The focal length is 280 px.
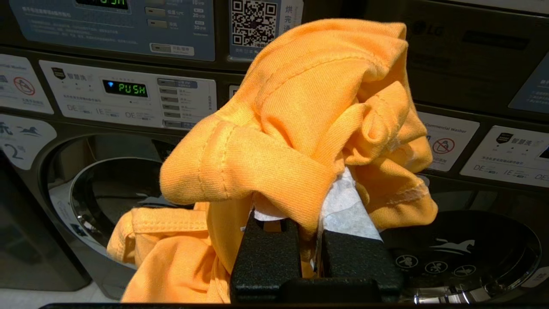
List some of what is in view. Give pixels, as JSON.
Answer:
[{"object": "orange garment", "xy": [300, 129]}]

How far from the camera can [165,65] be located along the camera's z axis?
43.2 cm

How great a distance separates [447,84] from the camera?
15.52 inches

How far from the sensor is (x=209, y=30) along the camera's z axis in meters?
0.393

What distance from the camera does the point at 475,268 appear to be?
2.306ft

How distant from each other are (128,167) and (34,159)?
19.4 centimetres

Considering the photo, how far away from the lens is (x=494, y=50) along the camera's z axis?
0.357 metres

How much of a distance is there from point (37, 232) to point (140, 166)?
1.760 feet

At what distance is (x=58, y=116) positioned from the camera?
1.667 feet

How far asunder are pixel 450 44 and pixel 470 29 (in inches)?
1.01

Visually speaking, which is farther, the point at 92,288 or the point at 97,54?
the point at 92,288

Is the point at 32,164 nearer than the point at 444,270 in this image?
Yes

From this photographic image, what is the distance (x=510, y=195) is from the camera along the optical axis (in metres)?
0.518

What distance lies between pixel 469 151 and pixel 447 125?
7.0cm

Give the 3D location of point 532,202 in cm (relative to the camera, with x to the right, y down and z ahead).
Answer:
(48.7, 9.1, 52.5)

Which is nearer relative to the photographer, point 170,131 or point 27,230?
point 170,131

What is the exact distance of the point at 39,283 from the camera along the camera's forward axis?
1033 mm

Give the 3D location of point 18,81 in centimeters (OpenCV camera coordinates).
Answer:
(-42.9, -12.1, 47.0)
